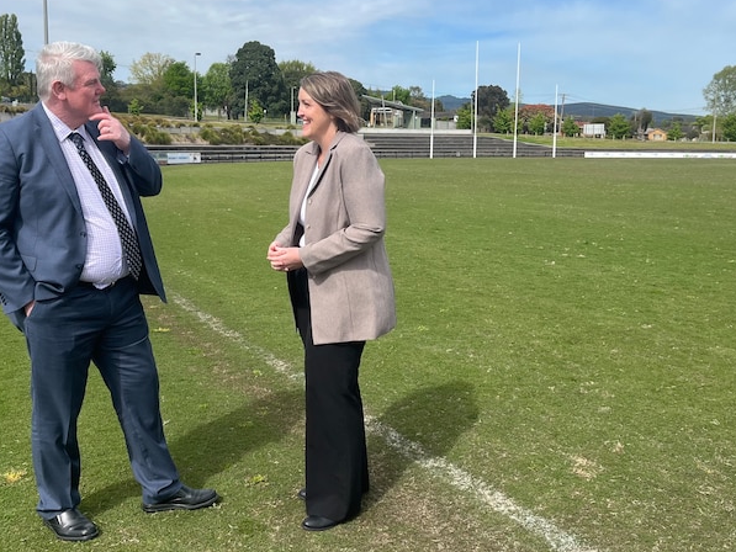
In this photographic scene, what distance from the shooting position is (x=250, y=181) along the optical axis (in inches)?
1024

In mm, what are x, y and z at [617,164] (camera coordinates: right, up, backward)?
(15137, 6814, -44386)

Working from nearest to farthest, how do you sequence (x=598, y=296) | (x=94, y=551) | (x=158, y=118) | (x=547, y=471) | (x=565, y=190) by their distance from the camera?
(x=94, y=551) → (x=547, y=471) → (x=598, y=296) → (x=565, y=190) → (x=158, y=118)

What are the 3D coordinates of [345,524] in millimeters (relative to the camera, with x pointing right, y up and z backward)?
(-101, -1115, -3264)

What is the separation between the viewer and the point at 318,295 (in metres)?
3.09

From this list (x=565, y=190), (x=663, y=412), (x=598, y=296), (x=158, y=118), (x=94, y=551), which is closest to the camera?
(x=94, y=551)

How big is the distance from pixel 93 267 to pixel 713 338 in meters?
5.28

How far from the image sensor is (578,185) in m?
24.4

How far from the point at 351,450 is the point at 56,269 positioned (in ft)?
4.83

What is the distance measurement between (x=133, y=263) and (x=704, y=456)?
122 inches

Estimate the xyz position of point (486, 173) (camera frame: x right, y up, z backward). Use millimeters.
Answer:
(5266, 4604, -32276)

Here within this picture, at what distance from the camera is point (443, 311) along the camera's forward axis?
7.24m

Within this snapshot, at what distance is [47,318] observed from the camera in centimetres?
287

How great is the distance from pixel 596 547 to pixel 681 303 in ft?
16.6

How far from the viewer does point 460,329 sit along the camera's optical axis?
6554 millimetres

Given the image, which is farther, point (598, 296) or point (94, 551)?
point (598, 296)

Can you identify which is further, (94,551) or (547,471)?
(547,471)

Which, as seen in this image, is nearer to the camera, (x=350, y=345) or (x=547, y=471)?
(x=350, y=345)

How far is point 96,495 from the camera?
3.52 meters

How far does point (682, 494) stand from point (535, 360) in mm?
2167

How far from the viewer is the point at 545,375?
531 cm

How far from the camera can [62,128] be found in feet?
9.50

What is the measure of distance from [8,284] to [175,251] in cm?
847
